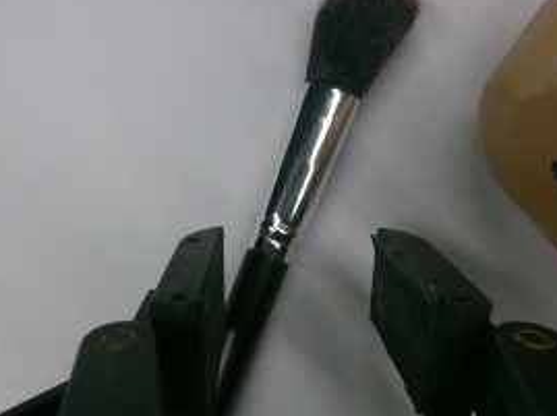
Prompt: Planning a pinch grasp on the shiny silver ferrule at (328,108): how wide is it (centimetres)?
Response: 1.2 cm.

